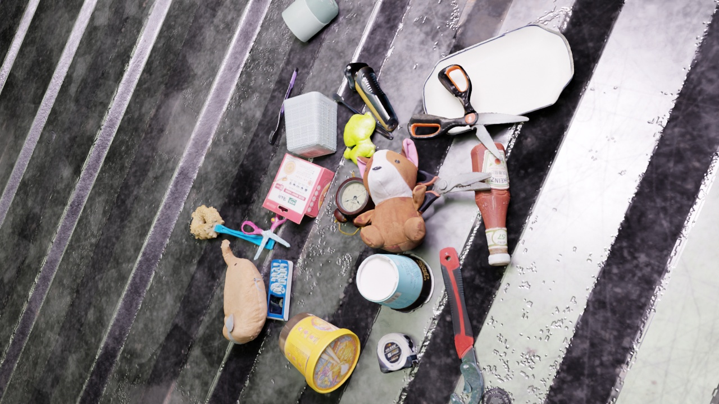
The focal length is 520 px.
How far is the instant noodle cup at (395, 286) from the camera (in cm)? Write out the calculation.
Edges: (356, 282), (434, 282)
Actual span across the view ≈ 13.5 cm
Span in the image = 434 - 356 = 78 px
Depth = focal length · actual span / span in the image = 520 · 13.5 / 78 = 90.0 cm
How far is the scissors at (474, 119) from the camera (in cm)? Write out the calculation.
Edges: (441, 69), (526, 121)
Actual span across the view ≈ 17.2 cm
Span in the image = √((526 - 441)² + (121 - 69)²) = 100 px
Depth = focal length · actual span / span in the image = 520 · 17.2 / 100 = 89.4 cm
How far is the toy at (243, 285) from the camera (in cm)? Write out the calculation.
Edges: (228, 240), (231, 341)
Actual span across the view ≈ 21.3 cm
Span in the image = √((231 - 228)² + (341 - 240)²) = 101 px
Depth = focal length · actual span / span in the image = 520 · 21.3 / 101 = 109.7 cm
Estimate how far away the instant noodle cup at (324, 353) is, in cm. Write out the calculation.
Edges: (290, 319), (348, 377)
Actual span across the view ≈ 15.2 cm
Span in the image = √((348 - 290)² + (377 - 319)²) = 82 px
Depth = focal length · actual span / span in the image = 520 · 15.2 / 82 = 96.4 cm
